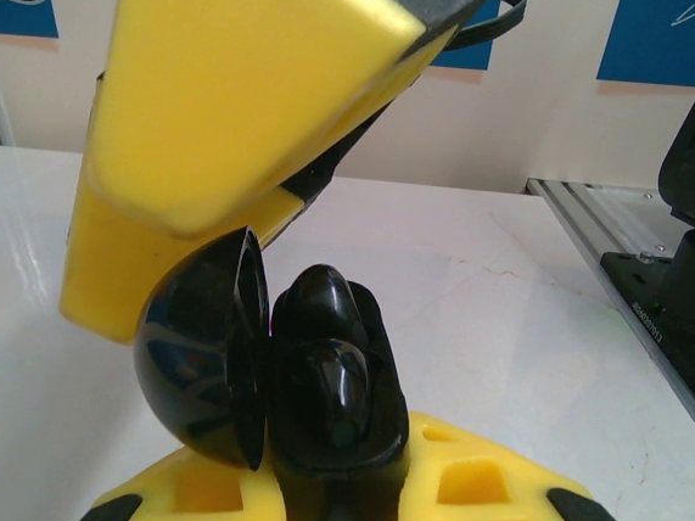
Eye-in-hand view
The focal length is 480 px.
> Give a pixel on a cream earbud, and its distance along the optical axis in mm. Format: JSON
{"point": null, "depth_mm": null}
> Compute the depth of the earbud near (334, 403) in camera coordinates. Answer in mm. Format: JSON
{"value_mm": 65}
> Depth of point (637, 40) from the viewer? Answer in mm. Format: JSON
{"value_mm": 539}
